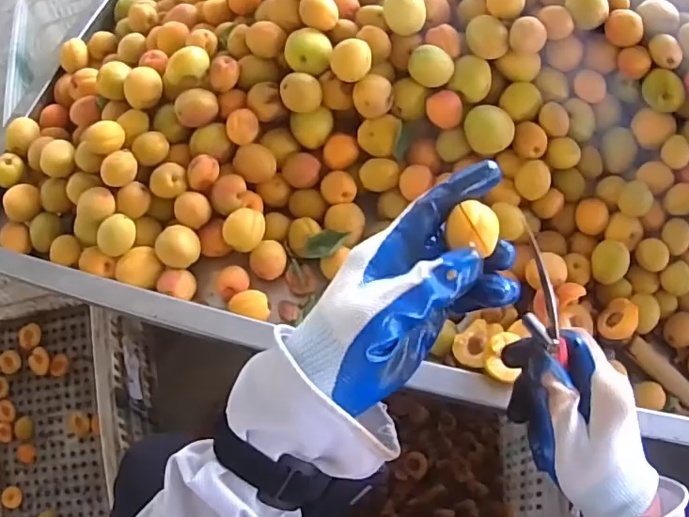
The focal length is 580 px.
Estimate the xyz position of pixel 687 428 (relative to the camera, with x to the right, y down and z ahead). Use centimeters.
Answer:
(32.3, 15.6, 45.4)

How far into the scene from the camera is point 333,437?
12.41 inches

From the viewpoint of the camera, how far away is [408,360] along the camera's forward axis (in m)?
0.353

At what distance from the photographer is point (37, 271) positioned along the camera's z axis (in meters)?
0.529

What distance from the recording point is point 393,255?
328 millimetres

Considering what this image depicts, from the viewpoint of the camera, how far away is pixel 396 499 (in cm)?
75.2

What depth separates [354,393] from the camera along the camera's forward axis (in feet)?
1.048

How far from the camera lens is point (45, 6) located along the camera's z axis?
1.061m

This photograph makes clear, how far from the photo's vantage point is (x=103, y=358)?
2.255 feet

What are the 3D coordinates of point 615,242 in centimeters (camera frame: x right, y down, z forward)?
(26.8, -1.7, 52.5)

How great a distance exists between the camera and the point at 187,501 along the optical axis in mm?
326

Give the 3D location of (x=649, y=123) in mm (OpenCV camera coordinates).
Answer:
(324, -143, 539)
